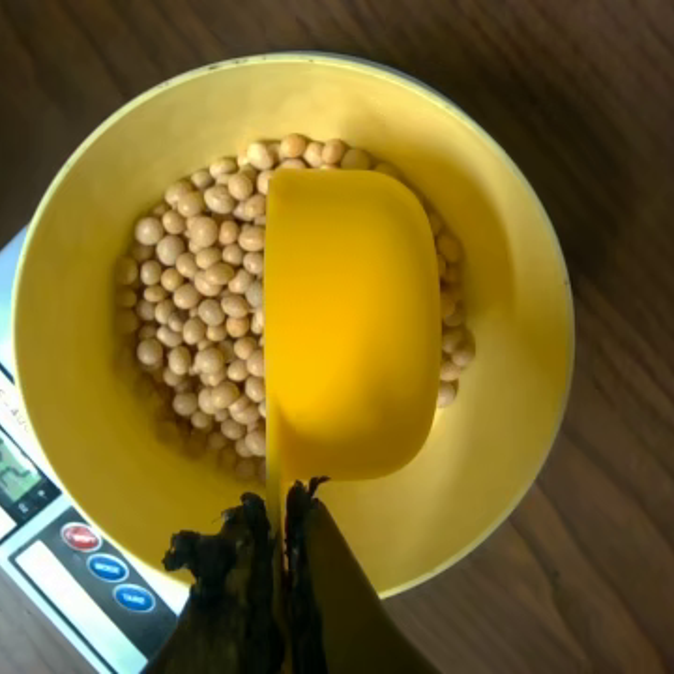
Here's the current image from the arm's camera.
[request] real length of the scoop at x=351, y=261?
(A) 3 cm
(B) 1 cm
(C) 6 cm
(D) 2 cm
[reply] C
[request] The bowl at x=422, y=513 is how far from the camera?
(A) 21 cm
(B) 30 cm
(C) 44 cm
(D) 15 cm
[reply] D
